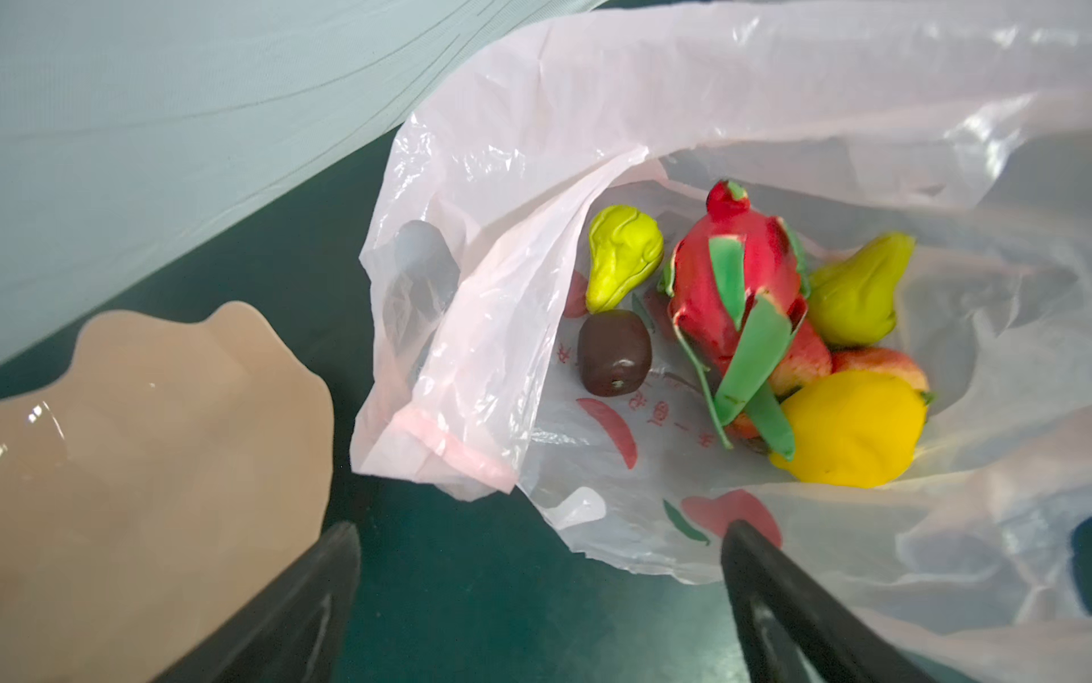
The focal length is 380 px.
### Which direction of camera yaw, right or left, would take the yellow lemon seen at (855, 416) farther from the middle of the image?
left

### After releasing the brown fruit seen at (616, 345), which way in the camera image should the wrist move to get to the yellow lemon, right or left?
right

